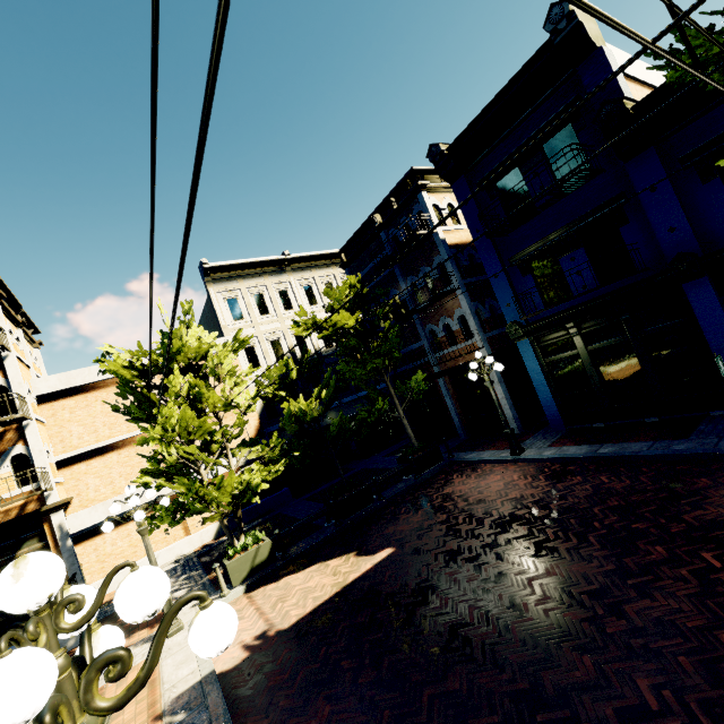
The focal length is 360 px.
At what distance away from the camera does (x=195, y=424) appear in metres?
10.1

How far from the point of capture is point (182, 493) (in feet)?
31.6

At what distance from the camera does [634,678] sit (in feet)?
13.1

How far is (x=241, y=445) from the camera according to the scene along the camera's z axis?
12969 mm

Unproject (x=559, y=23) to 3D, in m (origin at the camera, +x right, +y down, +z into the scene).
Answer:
(5.14, -8.83, 9.43)

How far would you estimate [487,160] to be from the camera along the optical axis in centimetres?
1284

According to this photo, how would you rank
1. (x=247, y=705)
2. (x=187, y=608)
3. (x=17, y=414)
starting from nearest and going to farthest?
(x=247, y=705)
(x=187, y=608)
(x=17, y=414)

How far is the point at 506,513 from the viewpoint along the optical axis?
28.8ft

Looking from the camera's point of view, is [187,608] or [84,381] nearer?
[187,608]

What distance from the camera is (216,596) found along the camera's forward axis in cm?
991

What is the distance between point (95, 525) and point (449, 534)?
47.1 feet

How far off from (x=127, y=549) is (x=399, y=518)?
1212cm

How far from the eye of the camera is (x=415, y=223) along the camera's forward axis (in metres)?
16.4

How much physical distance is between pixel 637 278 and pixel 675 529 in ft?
23.4

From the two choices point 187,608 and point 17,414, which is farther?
point 17,414

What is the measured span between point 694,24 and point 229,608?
4926 millimetres

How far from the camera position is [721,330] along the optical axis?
8.89m

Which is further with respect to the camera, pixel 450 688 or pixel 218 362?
pixel 218 362

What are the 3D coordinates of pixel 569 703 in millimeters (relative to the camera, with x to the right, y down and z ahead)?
(2286, 3756, 3986)

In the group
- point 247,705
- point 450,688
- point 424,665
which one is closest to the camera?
point 450,688

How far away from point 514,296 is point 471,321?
3276mm

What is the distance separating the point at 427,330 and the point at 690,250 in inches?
394

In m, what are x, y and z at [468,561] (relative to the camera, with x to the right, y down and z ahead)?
(2.17, 4.06, 7.36)
